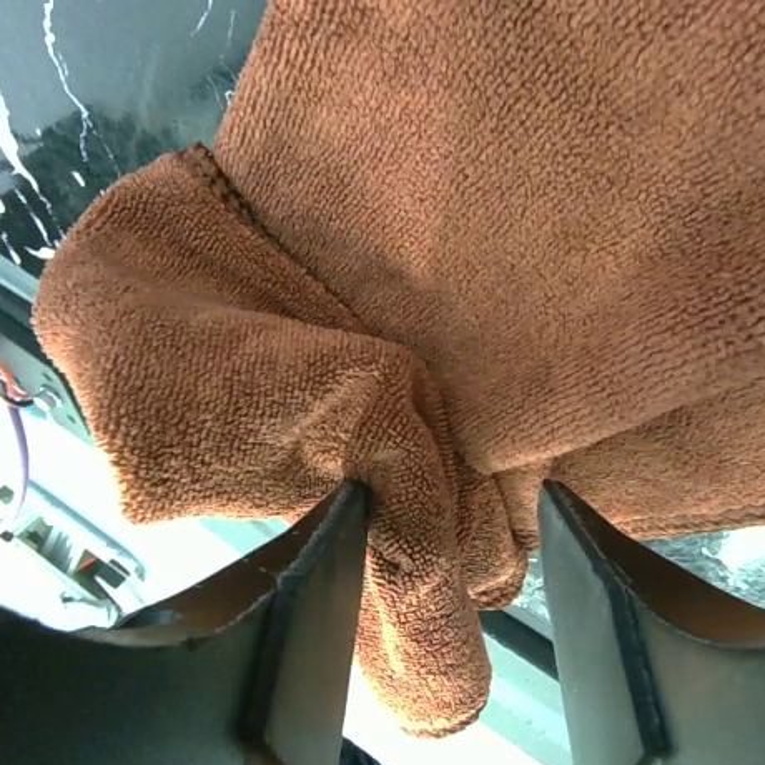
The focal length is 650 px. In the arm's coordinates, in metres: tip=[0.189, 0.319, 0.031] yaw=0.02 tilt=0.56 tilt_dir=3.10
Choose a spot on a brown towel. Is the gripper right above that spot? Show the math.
Brown towel: pixel (646, 253)
Spot straight below the gripper: (451, 491)
Gap right in the image ≈ 0.027 m
Gap up in the image ≈ 0.066 m
Image right, in the arm's axes = (cos(yaw), sin(yaw)) = (cos(0.02), sin(0.02)) = (1.000, 0.020)
Image up, in the arm's axes = (-sin(yaw), cos(yaw)) = (-0.020, 1.000)
Move = gap right × image right + gap up × image up = 0.027 × (1.000, 0.020) + 0.066 × (-0.020, 1.000) = (0.026, 0.067) m
Goal = tip + move = (0.189, 0.319) + (0.026, 0.067) = (0.215, 0.386) m
Length of the move = √(0.026² + 0.067²) = 0.072 m
Lined up (within 0.02 m)? 0.072 ≥ 0.02, so no
